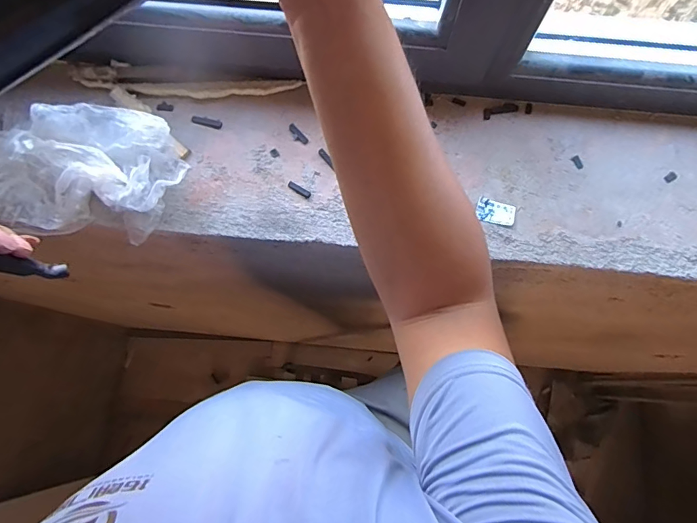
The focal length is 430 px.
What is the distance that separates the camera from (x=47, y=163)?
1.660ft

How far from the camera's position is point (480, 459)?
24.4 centimetres

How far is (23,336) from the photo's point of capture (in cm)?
170.4

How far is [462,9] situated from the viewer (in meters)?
0.444

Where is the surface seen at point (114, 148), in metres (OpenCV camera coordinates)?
(-0.279, -0.134, 0.509)

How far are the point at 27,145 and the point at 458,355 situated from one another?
1.744ft

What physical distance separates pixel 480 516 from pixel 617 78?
542 millimetres

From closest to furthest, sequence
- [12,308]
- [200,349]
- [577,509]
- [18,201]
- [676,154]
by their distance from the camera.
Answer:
[577,509] → [18,201] → [676,154] → [12,308] → [200,349]

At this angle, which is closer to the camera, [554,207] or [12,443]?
[554,207]

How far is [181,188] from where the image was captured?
0.561 m

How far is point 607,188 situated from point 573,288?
15.0 centimetres

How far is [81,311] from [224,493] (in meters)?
1.847

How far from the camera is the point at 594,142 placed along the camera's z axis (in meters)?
0.572

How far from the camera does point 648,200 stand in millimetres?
556

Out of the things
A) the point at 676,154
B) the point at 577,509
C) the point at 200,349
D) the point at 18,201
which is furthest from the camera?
the point at 200,349

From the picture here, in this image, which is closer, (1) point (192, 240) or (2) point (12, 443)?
(1) point (192, 240)

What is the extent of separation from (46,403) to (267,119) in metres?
1.934

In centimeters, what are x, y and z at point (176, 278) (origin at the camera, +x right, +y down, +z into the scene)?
(-35.8, 3.5, 88.9)

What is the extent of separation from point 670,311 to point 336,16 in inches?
28.45

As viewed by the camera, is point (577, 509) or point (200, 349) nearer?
point (577, 509)

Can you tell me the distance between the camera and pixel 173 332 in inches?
87.05

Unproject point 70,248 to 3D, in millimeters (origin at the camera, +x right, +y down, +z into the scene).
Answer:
(-470, -22, 723)

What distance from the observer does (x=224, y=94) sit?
1.937 ft
